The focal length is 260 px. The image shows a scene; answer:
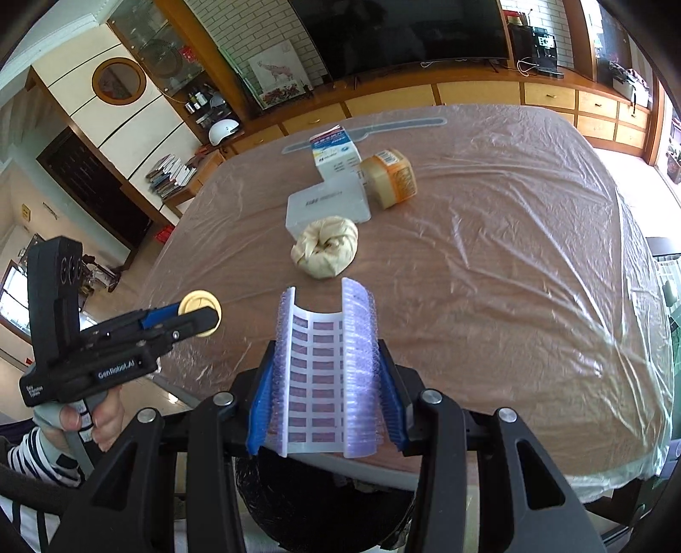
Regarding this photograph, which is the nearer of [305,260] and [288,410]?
[288,410]

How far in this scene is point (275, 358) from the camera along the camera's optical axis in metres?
0.101

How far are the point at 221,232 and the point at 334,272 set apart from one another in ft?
0.667

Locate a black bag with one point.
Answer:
(323, 506)

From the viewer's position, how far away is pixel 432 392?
79 millimetres

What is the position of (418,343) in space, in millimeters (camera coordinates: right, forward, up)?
(59, 163, -37)

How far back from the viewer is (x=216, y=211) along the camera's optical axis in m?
0.378

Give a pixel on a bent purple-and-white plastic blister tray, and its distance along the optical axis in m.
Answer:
(326, 370), 0.098 m

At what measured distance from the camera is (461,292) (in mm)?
167

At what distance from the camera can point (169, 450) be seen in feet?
0.197

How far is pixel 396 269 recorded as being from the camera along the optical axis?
199mm

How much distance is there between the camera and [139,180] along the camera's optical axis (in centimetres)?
139.8

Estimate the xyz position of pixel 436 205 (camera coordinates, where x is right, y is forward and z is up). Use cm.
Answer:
(9.7, 21.4, 7.4)

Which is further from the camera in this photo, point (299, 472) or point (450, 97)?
point (450, 97)

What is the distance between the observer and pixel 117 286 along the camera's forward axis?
2.513 m

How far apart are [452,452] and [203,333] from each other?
0.604 feet

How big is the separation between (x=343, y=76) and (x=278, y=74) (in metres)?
0.581

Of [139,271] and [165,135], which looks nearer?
[165,135]

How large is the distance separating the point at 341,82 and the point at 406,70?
444 mm
